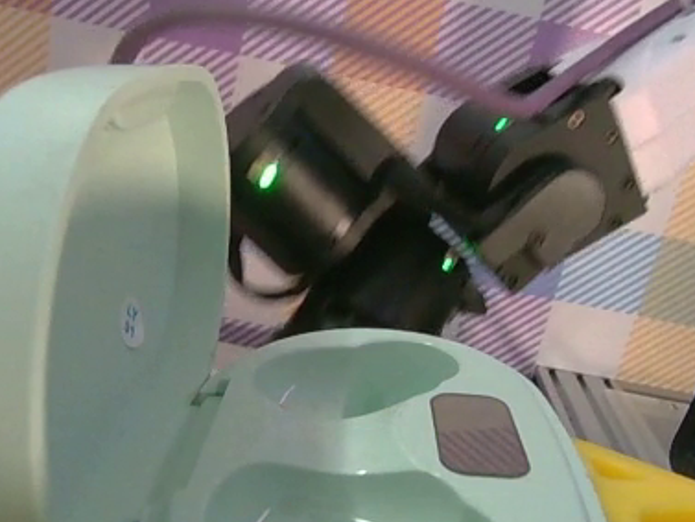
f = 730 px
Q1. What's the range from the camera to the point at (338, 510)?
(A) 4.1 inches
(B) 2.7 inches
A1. (B)

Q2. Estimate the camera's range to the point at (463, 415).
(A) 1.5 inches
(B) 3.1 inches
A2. (B)

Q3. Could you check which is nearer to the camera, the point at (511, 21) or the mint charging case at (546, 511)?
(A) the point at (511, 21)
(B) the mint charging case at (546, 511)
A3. (B)

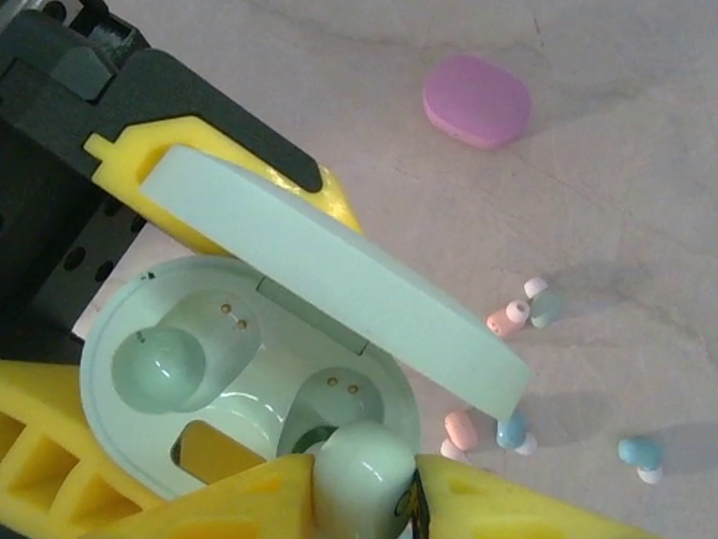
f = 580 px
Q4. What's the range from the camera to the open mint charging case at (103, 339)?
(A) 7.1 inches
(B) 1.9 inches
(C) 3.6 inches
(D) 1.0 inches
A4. (C)

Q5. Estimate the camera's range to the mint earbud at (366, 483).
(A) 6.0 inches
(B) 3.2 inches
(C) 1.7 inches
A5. (B)

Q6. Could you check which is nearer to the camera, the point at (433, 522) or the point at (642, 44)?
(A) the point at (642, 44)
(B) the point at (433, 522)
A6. (B)

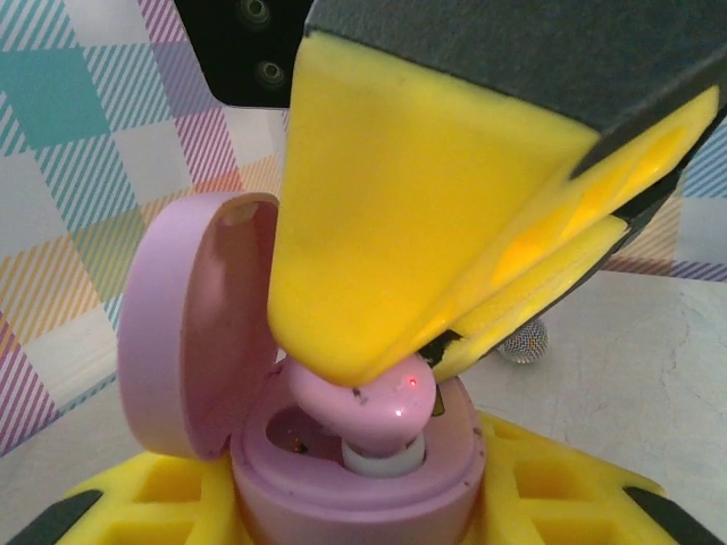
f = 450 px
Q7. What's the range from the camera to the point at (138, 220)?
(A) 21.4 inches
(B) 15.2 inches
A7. (A)

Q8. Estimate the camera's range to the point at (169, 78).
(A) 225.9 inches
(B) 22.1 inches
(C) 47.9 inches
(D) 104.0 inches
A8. (B)

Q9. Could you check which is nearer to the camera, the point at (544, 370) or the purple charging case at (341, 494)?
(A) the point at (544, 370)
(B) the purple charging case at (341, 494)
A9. (B)

